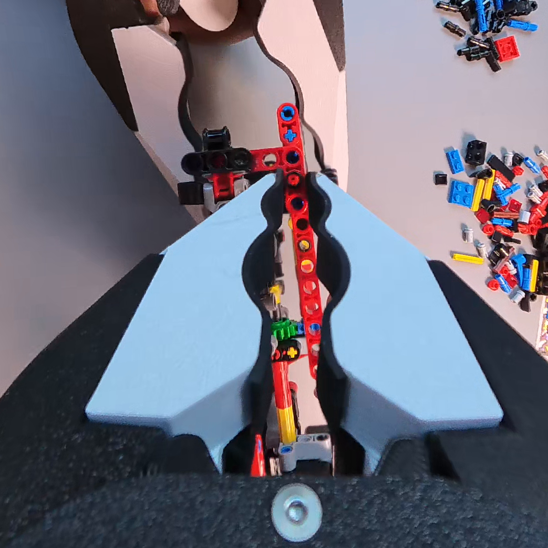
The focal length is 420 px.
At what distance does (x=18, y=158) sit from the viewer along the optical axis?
23.1cm

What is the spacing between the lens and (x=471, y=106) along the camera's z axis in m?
0.285

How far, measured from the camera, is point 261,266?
102 mm

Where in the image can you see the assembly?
[300,230]

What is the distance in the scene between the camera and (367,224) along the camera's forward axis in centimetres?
10.5

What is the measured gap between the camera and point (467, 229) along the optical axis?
0.290 m

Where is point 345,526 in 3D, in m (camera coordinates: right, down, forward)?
(0.008, 0.028, 0.053)

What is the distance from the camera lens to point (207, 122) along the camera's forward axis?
0.817 feet

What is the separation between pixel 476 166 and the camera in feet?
0.954

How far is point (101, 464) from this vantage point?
6.4cm
